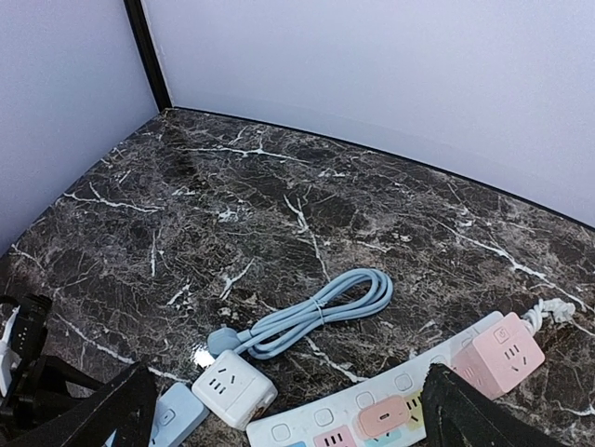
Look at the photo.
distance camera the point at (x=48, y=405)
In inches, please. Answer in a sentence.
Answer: Relative to the camera, the point at (x=48, y=405) sits at a depth of 7.1 inches.
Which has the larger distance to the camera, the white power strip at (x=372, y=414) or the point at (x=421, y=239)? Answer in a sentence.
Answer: Measured from the camera, the farther of the white power strip at (x=372, y=414) and the point at (x=421, y=239) is the point at (x=421, y=239).
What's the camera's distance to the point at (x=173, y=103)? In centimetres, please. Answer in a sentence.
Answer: The point at (x=173, y=103) sits 79.3 centimetres from the camera.
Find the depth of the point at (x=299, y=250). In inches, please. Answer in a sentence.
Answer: The point at (x=299, y=250) is at a depth of 16.7 inches.
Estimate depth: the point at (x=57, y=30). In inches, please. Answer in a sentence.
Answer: Measured from the camera, the point at (x=57, y=30) is 18.1 inches away.
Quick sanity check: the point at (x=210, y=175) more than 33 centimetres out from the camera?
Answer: Yep
